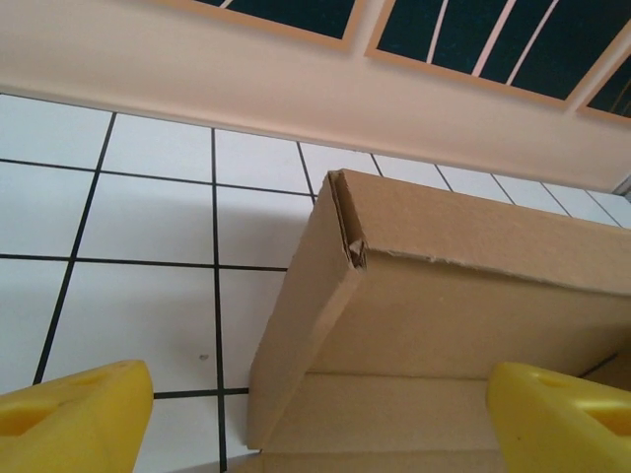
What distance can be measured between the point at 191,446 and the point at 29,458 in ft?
0.594

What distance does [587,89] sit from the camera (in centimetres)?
54.3

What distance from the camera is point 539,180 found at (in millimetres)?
657

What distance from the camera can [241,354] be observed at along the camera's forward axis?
0.261 metres

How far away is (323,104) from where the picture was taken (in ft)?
1.583

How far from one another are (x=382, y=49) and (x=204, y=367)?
1.280 ft

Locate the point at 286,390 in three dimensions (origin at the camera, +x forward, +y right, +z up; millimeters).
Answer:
(172, -12, -67)

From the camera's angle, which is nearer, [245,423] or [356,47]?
[245,423]

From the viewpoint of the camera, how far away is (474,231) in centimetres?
14.8

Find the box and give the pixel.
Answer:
[414, 297]

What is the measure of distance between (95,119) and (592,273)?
0.421m

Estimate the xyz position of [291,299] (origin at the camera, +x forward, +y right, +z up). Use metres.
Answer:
(0.181, -0.010, -0.028)

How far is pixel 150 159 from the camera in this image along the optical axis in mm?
367

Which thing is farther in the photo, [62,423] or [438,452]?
[438,452]

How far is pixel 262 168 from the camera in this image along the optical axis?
0.409 m

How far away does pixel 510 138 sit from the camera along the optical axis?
0.579 metres

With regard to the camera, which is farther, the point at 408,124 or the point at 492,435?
the point at 408,124

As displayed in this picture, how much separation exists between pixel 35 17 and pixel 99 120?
0.104m
